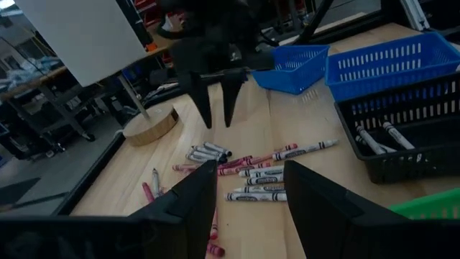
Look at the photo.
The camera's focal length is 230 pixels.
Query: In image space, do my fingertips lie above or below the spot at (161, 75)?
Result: below
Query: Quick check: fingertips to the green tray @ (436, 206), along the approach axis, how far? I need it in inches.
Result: 1.4
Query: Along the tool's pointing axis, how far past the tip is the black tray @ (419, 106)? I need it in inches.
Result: 7.0
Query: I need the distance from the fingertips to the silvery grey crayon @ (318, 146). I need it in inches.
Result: 9.3
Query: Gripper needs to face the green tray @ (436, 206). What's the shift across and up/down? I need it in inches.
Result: right by 5.2, down by 1.9
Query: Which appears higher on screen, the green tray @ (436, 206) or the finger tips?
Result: the finger tips
